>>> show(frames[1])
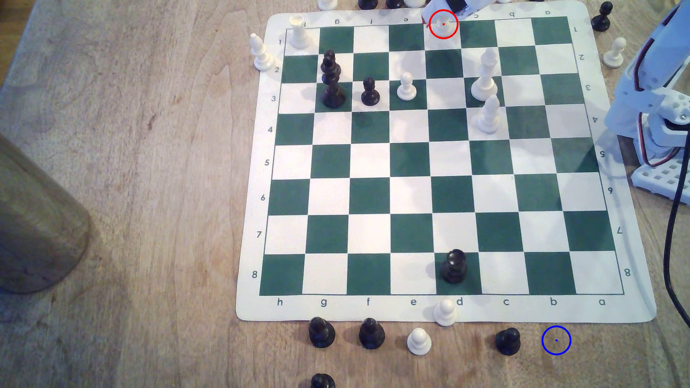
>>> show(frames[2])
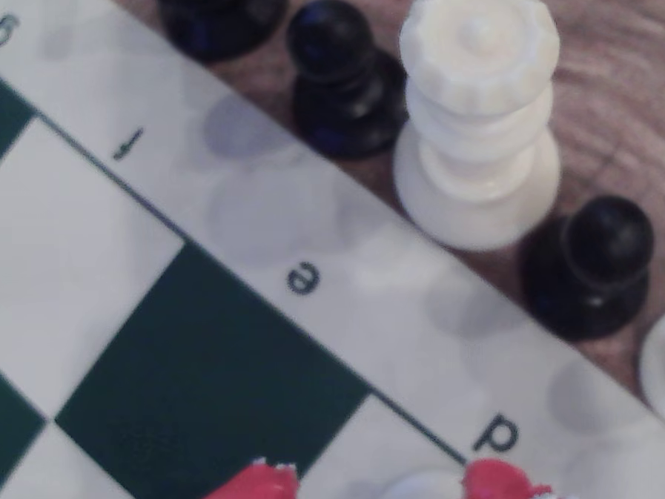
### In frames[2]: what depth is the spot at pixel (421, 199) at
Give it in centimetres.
13.5

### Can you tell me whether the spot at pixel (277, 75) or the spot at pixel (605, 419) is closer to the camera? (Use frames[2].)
spot at pixel (605, 419)

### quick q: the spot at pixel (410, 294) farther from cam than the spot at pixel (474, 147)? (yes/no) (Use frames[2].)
yes

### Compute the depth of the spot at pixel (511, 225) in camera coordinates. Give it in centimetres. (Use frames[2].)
13.4

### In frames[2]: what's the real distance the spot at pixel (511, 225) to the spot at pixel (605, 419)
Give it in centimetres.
3.2

